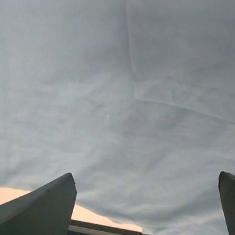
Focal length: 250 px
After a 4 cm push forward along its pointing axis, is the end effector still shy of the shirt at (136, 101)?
Yes
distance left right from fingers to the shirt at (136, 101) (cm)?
1.0 cm to the left
